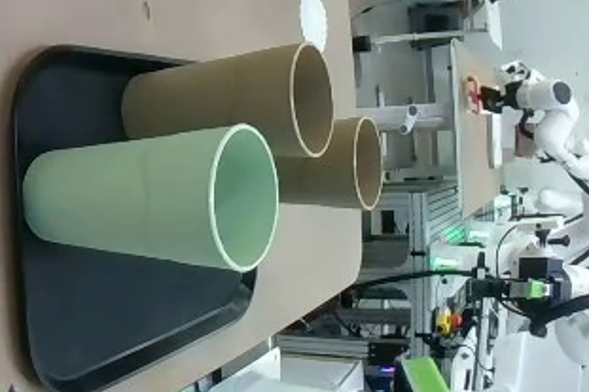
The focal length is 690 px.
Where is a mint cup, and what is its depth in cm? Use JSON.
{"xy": [148, 194], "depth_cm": 39.4}
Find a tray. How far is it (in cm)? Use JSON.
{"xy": [80, 311], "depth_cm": 50.4}
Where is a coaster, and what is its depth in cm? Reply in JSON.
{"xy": [311, 16], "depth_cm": 95.0}
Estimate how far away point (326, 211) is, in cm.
96.0
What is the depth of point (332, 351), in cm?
264.7
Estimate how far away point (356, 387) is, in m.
2.29
